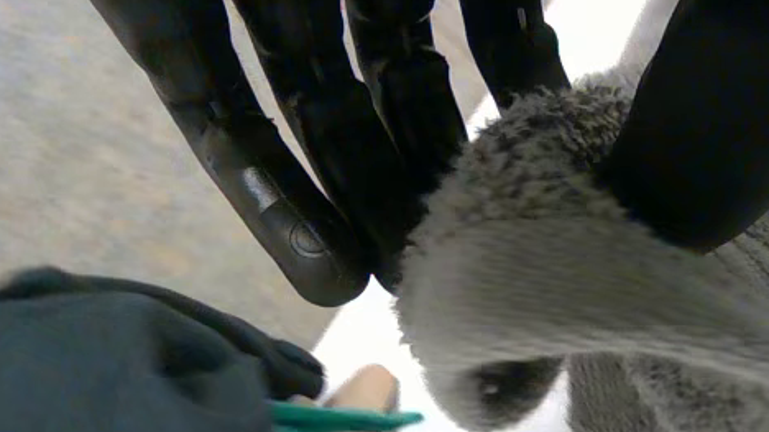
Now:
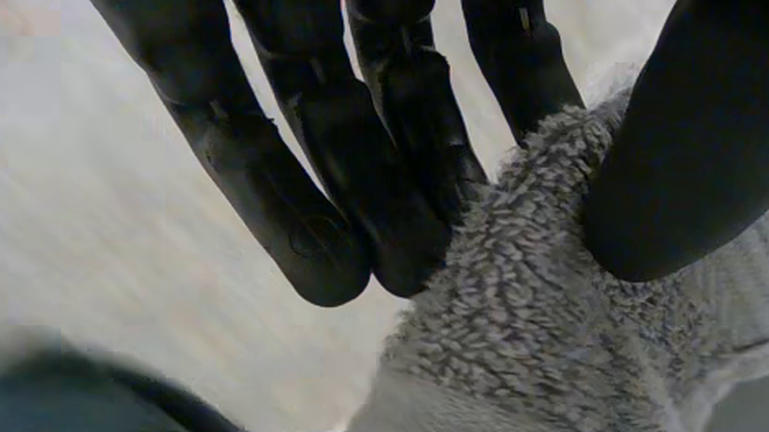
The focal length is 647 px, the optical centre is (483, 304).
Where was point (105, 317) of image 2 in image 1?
[78, 256]
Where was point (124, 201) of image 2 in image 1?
[55, 139]
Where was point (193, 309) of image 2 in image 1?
[157, 229]
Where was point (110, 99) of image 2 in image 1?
[2, 36]
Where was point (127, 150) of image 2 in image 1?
[39, 86]
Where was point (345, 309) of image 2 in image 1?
hidden
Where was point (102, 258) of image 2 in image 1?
[55, 200]
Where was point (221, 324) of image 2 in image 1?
[188, 237]
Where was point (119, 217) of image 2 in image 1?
[56, 156]
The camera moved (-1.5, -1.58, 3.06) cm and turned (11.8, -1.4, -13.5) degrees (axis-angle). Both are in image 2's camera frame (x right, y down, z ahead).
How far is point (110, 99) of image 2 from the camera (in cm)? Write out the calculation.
Match in image 1: (2, 36)
Lens distortion: small
Corrected for the turn = (2, 36) rotated by (-11.8, 1.4, 13.5) degrees = (114, 92)
Shift in y = 92 − 99 = -7 px, too small to triangulate
Depth ≈ 46.7 cm
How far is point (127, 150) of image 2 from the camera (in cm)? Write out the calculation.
Match in image 1: (39, 86)
Lens distortion: small
Corrected for the turn = (39, 86) rotated by (-11.8, 1.4, 13.5) degrees = (130, 141)
Shift in y = 141 − 150 = -9 px, too small to triangulate
Depth ≈ 47.7 cm
